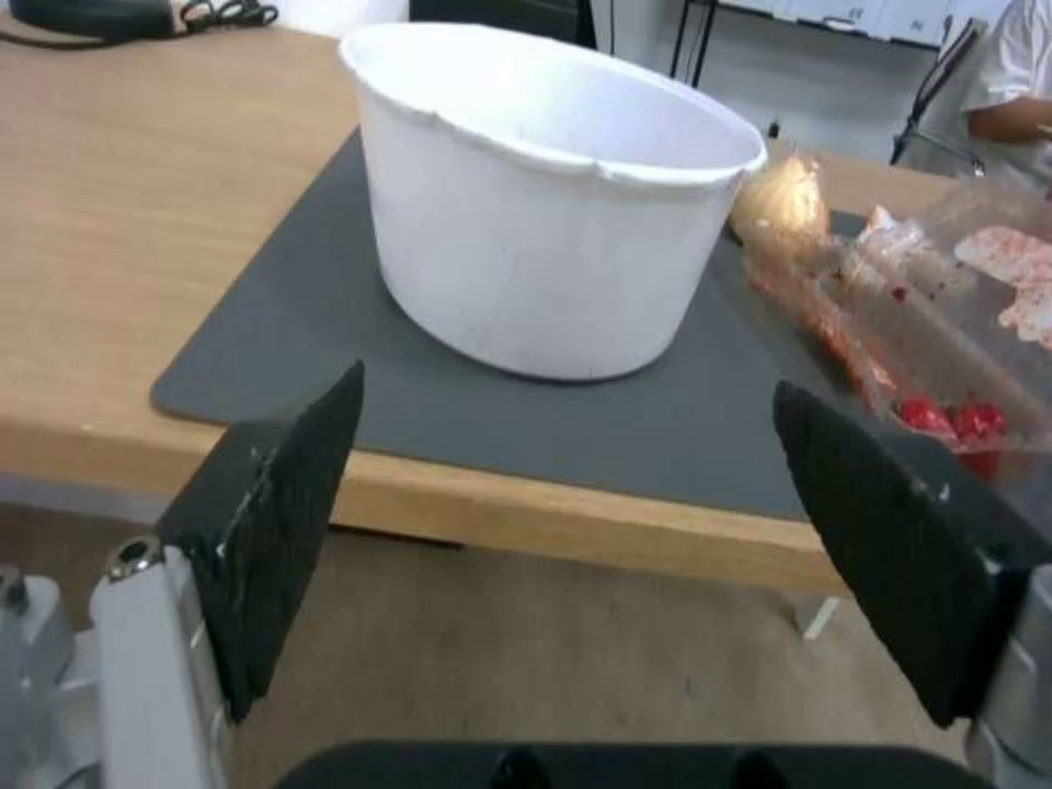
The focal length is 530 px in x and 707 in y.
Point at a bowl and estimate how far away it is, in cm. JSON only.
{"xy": [547, 219], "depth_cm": 23.0}
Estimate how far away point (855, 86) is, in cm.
279.5
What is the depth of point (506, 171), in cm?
21.9
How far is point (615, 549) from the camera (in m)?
0.24
